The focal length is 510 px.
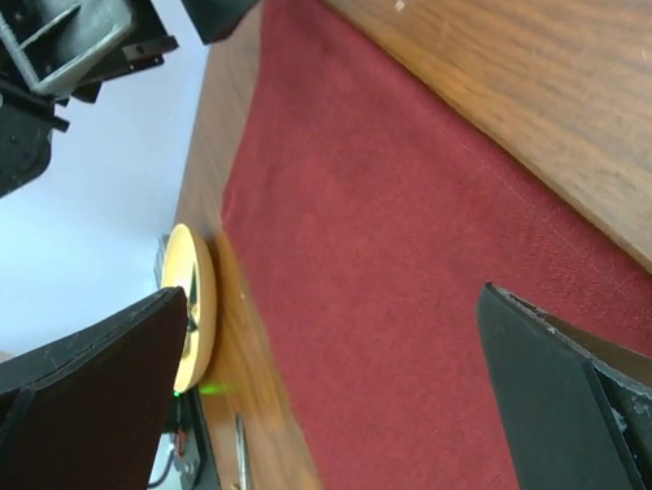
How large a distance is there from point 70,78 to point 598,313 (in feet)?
0.920

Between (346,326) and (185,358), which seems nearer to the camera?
(346,326)

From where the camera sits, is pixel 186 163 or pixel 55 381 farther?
pixel 186 163

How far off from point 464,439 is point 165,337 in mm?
156

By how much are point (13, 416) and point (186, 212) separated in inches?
26.98

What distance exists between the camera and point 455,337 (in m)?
0.236

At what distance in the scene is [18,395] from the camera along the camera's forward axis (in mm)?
73

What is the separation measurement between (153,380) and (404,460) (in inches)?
7.23

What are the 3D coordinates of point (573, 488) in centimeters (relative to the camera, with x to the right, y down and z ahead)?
(4.4, 4.3, 9.0)

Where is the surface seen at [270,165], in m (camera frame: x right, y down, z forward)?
(-0.048, -0.069, 0.447)

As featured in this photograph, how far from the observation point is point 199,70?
2.230 feet

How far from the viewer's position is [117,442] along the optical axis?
0.341 ft

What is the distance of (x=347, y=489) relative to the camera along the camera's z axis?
0.316 m

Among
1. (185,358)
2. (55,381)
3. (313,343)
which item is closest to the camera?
(55,381)

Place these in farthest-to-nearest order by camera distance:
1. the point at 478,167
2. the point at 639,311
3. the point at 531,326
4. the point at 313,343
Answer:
the point at 313,343, the point at 478,167, the point at 639,311, the point at 531,326

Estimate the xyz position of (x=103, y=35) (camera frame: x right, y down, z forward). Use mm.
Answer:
(-111, -104, 252)

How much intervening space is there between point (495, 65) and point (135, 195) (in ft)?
2.168

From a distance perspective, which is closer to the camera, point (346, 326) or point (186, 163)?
point (346, 326)

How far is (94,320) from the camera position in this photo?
919 mm

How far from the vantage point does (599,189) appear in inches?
7.01

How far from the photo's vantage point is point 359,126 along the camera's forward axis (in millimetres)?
317

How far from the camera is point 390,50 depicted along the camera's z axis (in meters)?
0.296

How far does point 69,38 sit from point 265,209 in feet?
0.717
